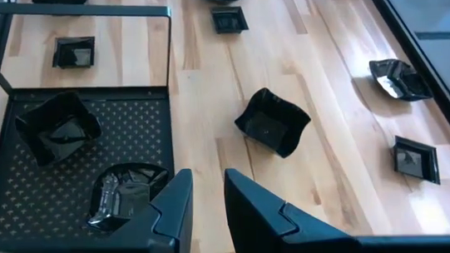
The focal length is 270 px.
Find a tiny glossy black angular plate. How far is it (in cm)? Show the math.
Position in the image: (74, 47)
Edges: (55, 52), (94, 52)
Size in the image = 94 - 55 = 39 px
Physical size ~ 6.1 cm
Distance from the camera = focal length * physical size / size in the image = 270 * 6.1 / 39 = 42.2 cm
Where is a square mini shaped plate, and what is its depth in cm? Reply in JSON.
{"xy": [414, 155], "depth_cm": 41.2}
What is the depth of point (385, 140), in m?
0.43
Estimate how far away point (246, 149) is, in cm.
39.5
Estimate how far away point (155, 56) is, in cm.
45.8
